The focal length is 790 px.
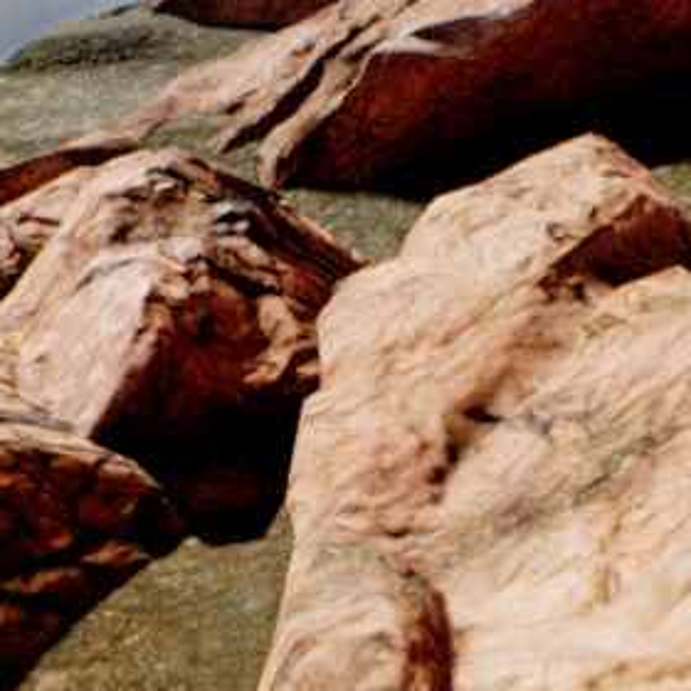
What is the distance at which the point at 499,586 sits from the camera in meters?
15.0

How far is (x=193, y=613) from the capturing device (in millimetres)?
16264

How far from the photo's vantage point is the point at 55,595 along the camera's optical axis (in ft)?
53.8

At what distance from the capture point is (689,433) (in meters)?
15.2

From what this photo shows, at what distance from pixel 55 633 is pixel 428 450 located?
9.52 metres

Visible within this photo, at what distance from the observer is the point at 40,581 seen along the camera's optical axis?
1643 centimetres

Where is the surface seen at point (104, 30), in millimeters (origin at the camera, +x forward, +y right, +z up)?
(76880, -22605, 28715)

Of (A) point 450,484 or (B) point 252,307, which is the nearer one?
(A) point 450,484

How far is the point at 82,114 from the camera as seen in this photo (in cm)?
5854

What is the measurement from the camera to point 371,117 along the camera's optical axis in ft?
128

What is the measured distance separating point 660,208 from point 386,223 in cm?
1327

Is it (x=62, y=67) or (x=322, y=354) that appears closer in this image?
(x=322, y=354)

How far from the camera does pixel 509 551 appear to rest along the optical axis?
51.6 feet

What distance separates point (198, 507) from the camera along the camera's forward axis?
1940 centimetres

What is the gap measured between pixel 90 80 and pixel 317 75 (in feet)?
89.2

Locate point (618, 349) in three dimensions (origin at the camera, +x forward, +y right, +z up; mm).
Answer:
(20155, 6682, -209)

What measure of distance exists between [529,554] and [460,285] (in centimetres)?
1046

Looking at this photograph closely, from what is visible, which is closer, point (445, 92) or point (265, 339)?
point (265, 339)

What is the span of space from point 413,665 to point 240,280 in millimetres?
14639

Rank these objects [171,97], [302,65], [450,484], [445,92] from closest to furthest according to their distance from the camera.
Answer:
[450,484], [445,92], [302,65], [171,97]

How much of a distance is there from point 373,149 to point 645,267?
18909 millimetres

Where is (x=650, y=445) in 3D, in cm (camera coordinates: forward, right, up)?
(1563, 589, -202)

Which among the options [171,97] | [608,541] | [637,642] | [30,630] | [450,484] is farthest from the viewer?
[171,97]
